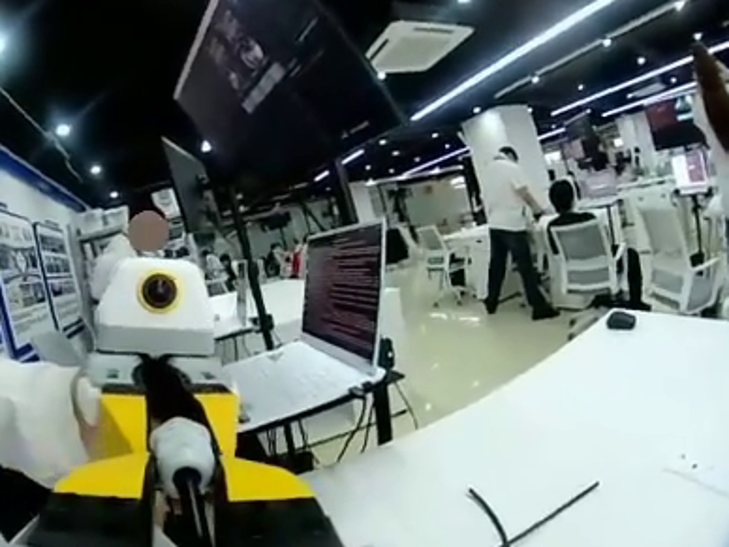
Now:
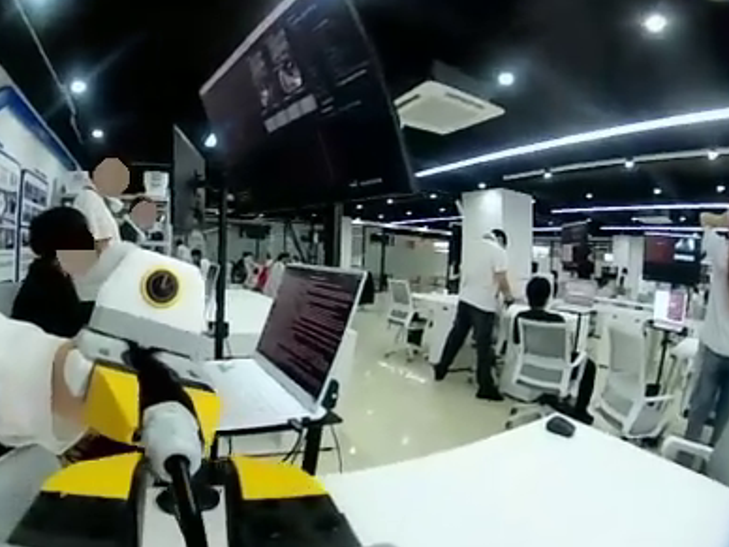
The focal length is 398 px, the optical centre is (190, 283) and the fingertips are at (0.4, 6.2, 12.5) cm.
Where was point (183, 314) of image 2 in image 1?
[188, 313]
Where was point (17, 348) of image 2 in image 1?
[35, 390]
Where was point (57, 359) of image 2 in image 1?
[73, 392]
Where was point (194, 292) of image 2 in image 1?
[193, 287]
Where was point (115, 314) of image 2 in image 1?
[120, 330]
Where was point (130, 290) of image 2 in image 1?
[128, 302]
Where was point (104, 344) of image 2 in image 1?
[113, 365]
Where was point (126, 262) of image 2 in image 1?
[117, 275]
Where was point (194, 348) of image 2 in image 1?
[210, 346]
